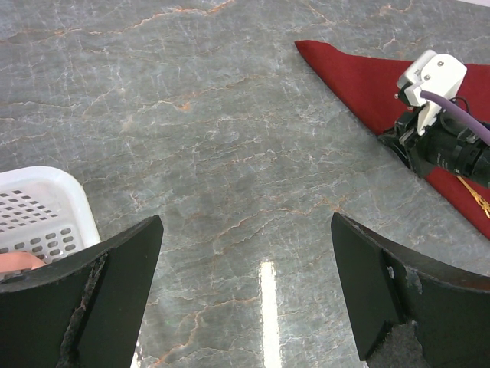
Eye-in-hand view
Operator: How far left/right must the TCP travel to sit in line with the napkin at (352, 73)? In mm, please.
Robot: 167 to the right
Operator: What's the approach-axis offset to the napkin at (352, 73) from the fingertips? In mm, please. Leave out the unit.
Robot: 358
